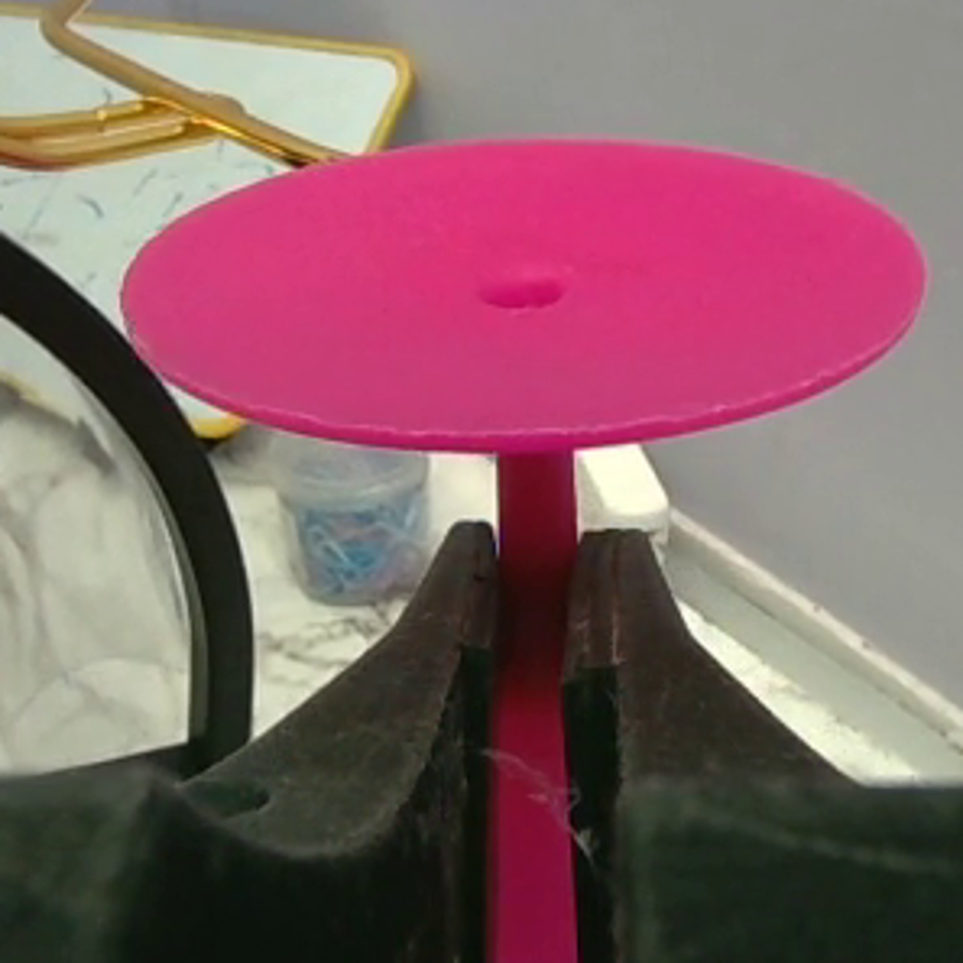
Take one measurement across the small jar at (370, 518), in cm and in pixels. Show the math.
Real span ≈ 5.3 cm
Opposite edges: (283, 518), (426, 518)
Apparent span = 426 − 283 = 143 px
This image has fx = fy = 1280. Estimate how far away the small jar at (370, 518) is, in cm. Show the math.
Depth = focal length × real span / apparent span = 1280 × 5.3 / 143 = 47.4 cm
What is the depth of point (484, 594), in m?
0.119
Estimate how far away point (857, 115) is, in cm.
40.9
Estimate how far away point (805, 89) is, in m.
0.421
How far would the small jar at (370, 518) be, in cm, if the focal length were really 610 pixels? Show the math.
Depth = focal length × real span / apparent span = 610 × 5.3 / 143 = 22.6 cm
